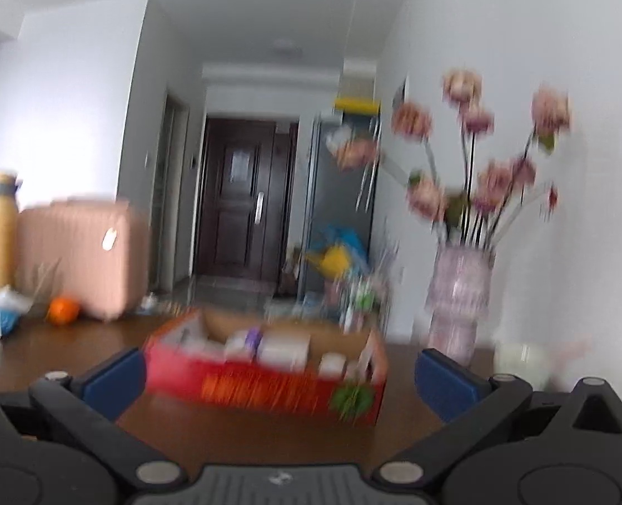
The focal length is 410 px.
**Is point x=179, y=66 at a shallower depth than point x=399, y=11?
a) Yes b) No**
b) No

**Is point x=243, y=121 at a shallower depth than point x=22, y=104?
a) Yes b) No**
b) No

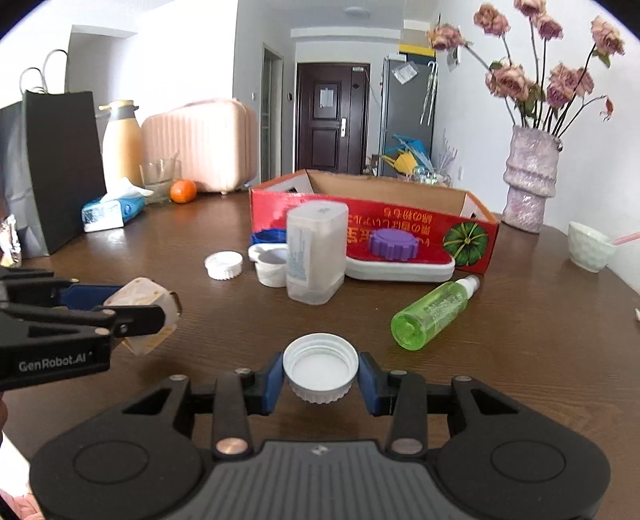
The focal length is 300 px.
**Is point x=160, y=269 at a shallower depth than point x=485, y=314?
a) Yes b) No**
b) No

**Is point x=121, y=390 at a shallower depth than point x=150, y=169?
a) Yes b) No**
a) Yes

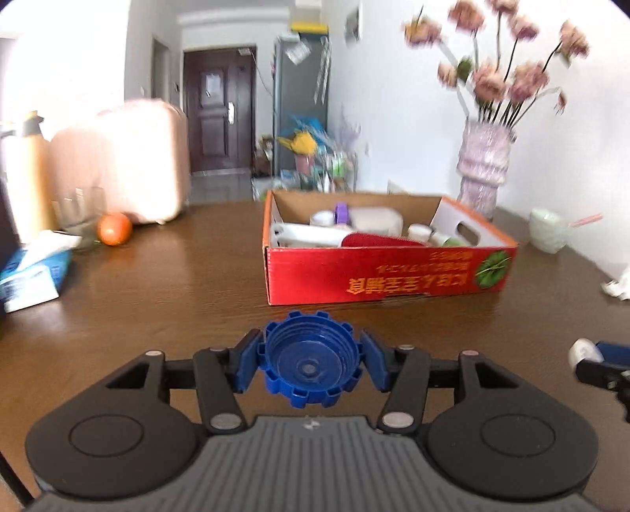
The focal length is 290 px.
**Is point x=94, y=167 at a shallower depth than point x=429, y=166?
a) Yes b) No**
a) Yes

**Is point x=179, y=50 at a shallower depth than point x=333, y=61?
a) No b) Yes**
a) No

